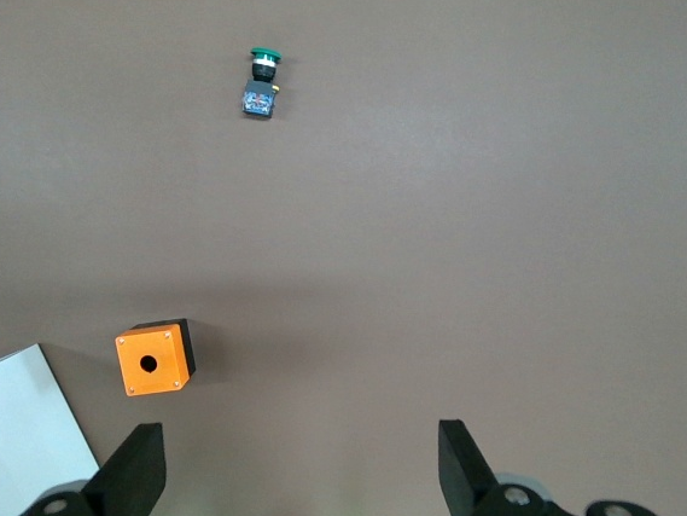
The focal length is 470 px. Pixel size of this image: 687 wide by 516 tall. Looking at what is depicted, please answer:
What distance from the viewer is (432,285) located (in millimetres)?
636

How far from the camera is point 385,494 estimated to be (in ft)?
2.222

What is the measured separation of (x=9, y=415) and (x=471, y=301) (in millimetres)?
590

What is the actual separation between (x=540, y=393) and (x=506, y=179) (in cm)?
30.3

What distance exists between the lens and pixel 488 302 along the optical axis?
0.641 m

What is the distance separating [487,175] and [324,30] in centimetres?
28.1

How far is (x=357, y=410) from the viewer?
2.162ft

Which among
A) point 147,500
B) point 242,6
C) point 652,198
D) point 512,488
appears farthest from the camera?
point 652,198

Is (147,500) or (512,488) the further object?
(147,500)

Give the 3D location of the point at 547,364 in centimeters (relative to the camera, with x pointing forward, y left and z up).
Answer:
(65.4, -28.4, -14.8)

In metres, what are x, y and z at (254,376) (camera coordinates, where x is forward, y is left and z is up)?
(0.650, 0.125, -0.166)

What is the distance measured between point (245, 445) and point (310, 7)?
598mm

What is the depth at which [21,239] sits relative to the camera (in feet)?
2.024

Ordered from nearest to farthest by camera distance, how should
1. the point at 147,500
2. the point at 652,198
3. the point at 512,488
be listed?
the point at 512,488 → the point at 147,500 → the point at 652,198

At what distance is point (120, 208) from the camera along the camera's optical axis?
61.5 centimetres

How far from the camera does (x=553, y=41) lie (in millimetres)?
597

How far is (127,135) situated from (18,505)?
1.480 feet

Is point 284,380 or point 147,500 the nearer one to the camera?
point 147,500

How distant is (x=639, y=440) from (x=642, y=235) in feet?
0.968

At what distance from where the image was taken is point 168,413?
655 millimetres

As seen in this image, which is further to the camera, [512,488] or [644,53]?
[644,53]

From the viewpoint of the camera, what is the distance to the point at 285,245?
0.626 m

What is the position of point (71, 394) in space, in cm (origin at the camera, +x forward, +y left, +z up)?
(64.6, 38.4, -19.3)
